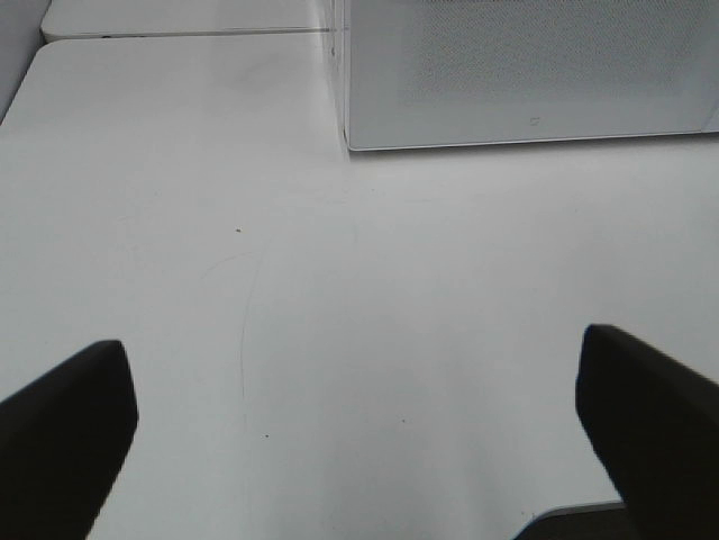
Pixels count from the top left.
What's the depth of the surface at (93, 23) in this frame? 0.711 m
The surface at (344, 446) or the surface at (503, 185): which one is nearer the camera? The surface at (344, 446)
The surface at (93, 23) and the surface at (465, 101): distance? 0.504 m
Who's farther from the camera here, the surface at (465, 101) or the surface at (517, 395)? The surface at (465, 101)
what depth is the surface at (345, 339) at 0.414 m
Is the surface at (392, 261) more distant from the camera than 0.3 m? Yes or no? Yes
